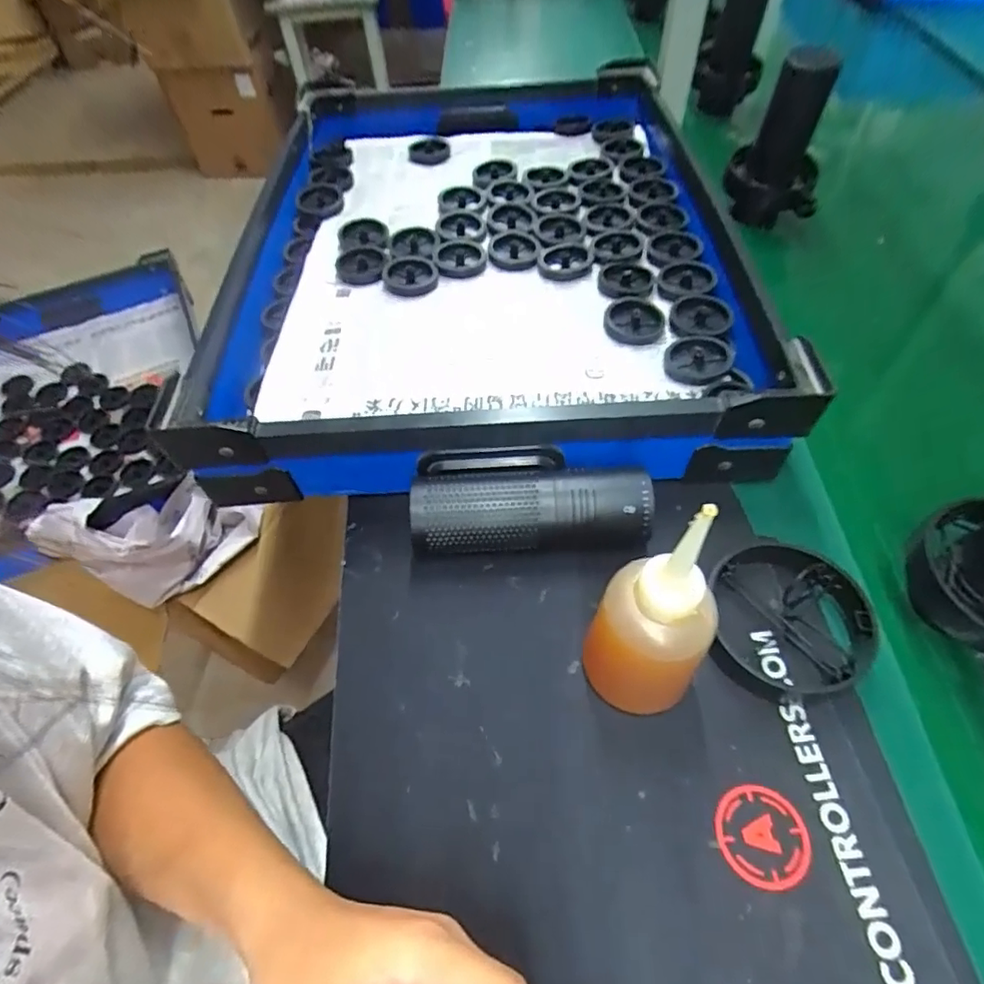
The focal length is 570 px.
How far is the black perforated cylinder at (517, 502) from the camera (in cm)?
40.2
